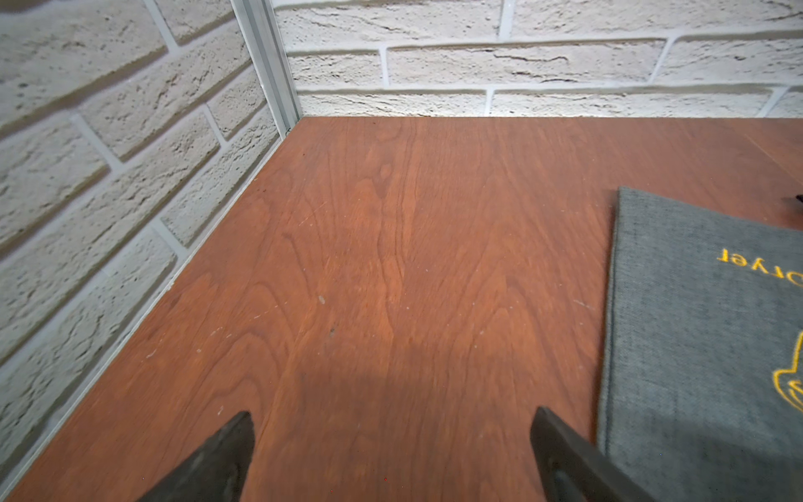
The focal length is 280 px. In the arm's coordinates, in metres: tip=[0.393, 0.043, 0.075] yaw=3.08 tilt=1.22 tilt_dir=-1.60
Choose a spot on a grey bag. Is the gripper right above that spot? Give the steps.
Grey bag: at (701, 427)
Going straight down, the gripper lands at: (407, 459)
Gap right in the image ≈ 0.147 m
Gap up in the image ≈ 0.009 m
Image right, in the arm's axes = (cos(yaw), sin(yaw)) = (cos(3.08), sin(3.08)) = (-0.998, 0.062)
Image up, in the arm's axes = (-sin(yaw), cos(yaw)) = (-0.062, -0.998)
Move = gap right × image right + gap up × image up = 0.147 × (-0.998, 0.062) + 0.009 × (-0.062, -0.998) = (-0.147, 0.000) m
New position = tip + move = (0.393, 0.043) + (-0.147, 0.000) = (0.246, 0.043) m
Length of the move = √((-0.147)² + 0.000²) = 0.147 m
Lined up (within 0.02 m)? 0.147 ≥ 0.02, so no
